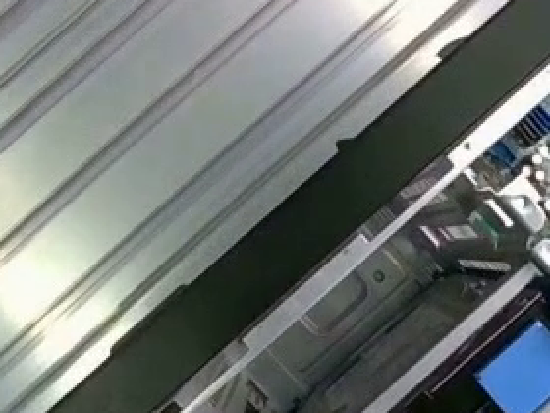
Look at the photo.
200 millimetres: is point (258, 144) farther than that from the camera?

Yes.

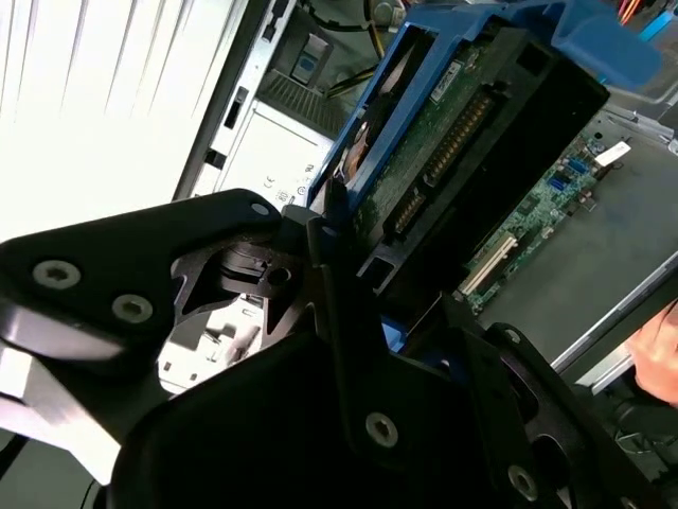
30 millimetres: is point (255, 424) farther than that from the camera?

Yes.

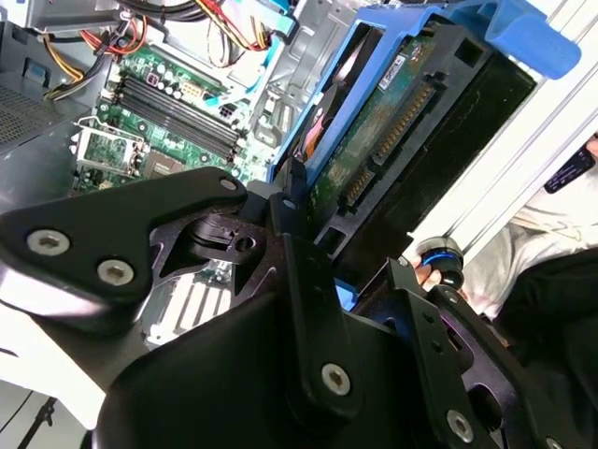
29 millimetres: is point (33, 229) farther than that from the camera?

Yes.

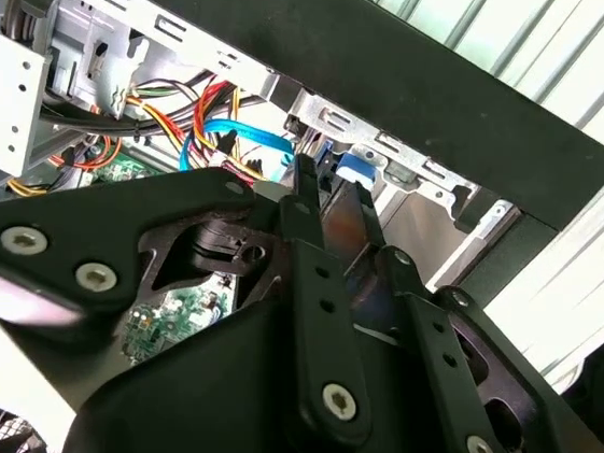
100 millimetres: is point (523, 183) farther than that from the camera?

Yes.

